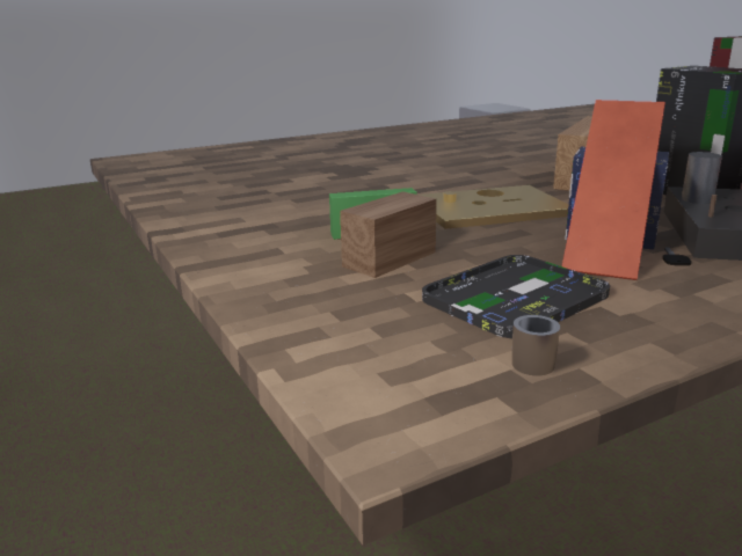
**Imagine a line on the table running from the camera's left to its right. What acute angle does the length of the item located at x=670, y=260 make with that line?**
82°

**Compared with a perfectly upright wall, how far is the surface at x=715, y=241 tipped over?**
0°

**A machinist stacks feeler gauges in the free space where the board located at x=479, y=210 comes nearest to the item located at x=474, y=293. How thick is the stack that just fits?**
137mm

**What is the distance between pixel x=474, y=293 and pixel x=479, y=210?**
262mm

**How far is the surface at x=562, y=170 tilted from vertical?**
0°

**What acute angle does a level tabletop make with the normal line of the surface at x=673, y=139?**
0°

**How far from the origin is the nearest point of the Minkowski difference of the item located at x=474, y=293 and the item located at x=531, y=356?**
28mm

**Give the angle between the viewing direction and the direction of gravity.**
68°

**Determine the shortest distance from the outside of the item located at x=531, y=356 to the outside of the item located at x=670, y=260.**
274mm

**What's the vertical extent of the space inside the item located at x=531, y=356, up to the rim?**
33mm

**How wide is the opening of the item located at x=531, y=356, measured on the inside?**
27mm

